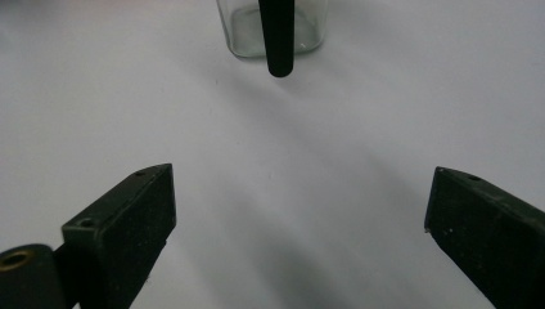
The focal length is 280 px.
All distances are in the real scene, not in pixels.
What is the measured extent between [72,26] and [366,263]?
0.289 metres

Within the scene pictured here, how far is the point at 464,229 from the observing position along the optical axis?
7.7 centimetres

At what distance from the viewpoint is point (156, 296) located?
0.134 metres

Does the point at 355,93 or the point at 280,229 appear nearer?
the point at 280,229

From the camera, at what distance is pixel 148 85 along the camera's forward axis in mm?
198

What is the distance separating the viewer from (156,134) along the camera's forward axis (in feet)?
0.585

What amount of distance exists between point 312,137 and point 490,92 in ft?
0.400

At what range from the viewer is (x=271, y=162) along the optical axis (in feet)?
0.545

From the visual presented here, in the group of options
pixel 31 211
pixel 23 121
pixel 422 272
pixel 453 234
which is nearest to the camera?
pixel 453 234

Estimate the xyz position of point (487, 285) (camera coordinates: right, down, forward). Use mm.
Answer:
(54, 33, 70)

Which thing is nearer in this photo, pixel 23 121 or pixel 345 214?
pixel 345 214

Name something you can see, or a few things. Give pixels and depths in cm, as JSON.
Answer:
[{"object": "jar", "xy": [273, 25], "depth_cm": 14.7}]

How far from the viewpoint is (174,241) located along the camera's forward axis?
14.8cm

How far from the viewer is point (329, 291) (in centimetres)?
13.2

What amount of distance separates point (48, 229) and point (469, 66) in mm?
284

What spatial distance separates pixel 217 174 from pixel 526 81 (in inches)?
8.26

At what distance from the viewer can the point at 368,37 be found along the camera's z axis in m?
0.213

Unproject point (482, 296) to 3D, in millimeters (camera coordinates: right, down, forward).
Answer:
(97, 65, 127)
